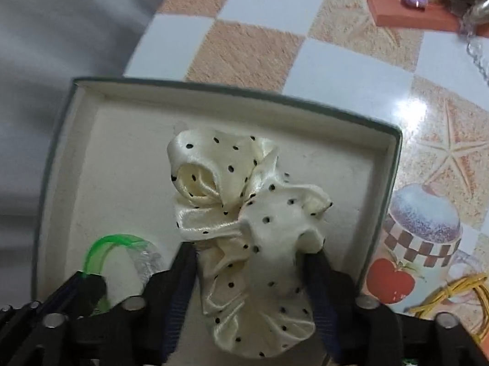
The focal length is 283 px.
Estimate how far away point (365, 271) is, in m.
0.10
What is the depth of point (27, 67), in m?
0.29
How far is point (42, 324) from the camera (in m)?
0.06
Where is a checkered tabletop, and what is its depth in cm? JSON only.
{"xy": [329, 17], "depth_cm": 14.7}
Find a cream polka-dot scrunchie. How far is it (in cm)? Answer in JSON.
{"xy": [251, 227], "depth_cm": 10.2}
